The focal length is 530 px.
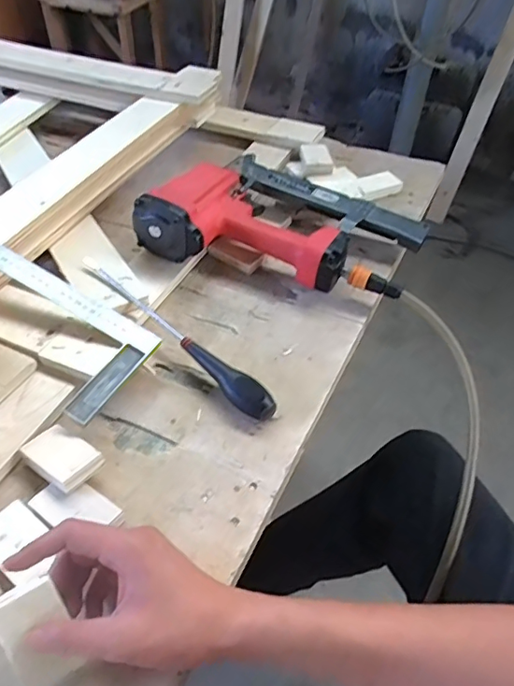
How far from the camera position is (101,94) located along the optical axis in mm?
943

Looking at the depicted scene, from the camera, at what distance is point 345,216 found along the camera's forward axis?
72.3 centimetres

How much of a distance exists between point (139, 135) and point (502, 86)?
177.1 centimetres

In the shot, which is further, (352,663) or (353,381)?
(353,381)

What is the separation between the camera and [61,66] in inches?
38.38

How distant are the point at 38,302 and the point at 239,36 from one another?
205.0 centimetres

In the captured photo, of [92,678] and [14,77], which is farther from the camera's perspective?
[14,77]

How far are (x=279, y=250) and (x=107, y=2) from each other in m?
1.94

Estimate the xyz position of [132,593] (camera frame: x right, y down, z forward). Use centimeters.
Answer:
(-8.4, 16.8, 35.3)

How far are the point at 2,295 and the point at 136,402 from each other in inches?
8.37

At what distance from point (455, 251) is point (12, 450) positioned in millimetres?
1649

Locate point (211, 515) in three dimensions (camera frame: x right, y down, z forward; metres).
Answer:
(-0.040, 0.152, 0.463)

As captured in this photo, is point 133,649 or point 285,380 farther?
point 285,380

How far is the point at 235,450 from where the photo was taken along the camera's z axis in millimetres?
508

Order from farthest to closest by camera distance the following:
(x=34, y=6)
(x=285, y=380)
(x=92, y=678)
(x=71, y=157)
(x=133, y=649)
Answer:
1. (x=34, y=6)
2. (x=71, y=157)
3. (x=285, y=380)
4. (x=92, y=678)
5. (x=133, y=649)

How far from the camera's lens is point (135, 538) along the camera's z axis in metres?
0.37

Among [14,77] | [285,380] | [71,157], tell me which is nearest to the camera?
[285,380]

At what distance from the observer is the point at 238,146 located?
96.9cm

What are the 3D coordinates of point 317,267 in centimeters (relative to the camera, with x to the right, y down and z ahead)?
(7.2, -9.0, 63.2)

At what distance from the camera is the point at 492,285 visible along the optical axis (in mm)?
1770

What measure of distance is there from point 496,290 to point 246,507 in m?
1.57

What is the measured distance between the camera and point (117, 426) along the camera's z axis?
1.739 feet

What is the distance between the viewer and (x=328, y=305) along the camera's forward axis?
2.143 feet
